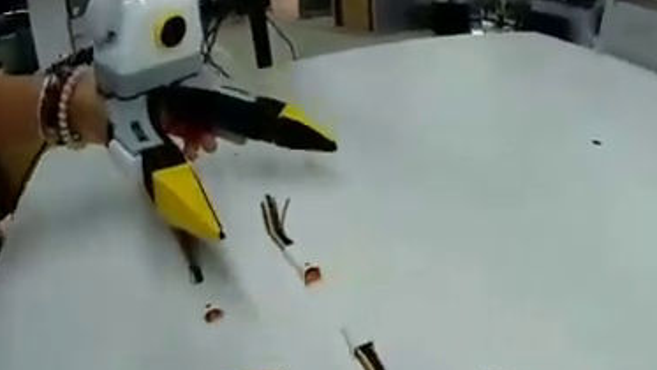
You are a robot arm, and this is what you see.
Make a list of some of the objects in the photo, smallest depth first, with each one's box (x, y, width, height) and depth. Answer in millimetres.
beaded bracelet: [56, 67, 30, 83], 211 mm
bundled black brown wire: [173, 229, 31, 56], 229 mm
bundled black brown wire: [261, 194, 61, 91], 247 mm

